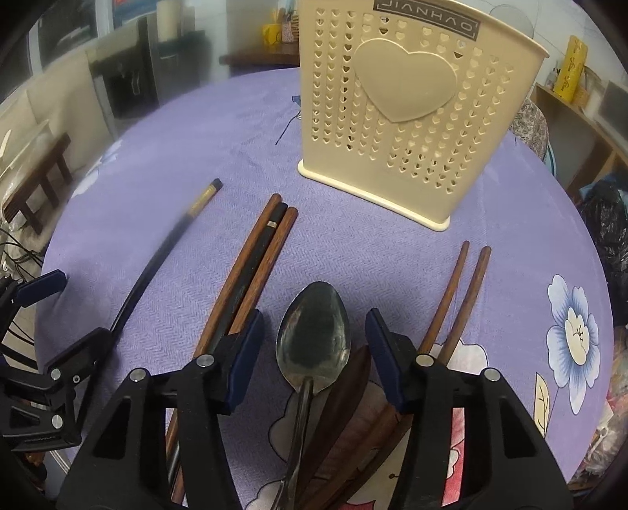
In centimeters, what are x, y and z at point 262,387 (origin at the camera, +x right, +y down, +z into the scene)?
(-2.7, 6.8, 10.6)

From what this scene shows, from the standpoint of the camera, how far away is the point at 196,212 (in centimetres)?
16.5

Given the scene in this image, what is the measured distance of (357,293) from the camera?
13.9 centimetres

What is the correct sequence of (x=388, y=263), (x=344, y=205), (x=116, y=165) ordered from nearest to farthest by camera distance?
(x=388, y=263)
(x=344, y=205)
(x=116, y=165)

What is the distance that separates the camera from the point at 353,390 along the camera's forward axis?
10.4 cm

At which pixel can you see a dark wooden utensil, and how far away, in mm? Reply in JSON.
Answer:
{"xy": [353, 388], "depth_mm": 104}

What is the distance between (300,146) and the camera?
0.22m

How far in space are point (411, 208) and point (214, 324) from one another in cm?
15.5

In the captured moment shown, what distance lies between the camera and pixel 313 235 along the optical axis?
159 millimetres

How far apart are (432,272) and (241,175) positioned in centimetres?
16.5

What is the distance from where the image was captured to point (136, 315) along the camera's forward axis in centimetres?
11.8

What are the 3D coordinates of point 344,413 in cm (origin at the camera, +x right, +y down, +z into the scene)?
(1.4, 7.9, 9.9)

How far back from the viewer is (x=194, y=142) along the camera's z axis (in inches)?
8.56

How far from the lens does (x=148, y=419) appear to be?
1.80 inches

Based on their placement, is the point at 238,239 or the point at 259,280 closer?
the point at 259,280

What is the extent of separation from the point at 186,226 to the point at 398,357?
0.16 metres

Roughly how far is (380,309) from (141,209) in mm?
201

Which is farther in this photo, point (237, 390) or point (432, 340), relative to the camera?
point (432, 340)

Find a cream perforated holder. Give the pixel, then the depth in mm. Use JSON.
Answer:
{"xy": [412, 105], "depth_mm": 108}

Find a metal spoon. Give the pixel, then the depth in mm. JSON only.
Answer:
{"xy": [314, 334], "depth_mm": 110}
